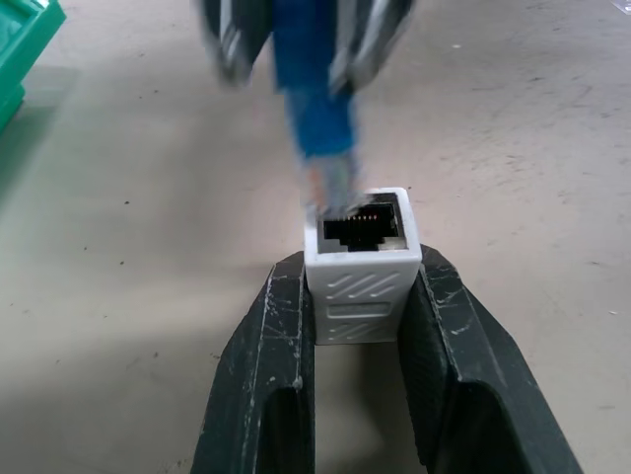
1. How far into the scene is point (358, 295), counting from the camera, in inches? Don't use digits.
three inches
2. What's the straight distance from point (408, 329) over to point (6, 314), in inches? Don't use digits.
four inches
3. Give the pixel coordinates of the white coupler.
(362, 265)
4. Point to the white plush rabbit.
no white plush rabbit in view
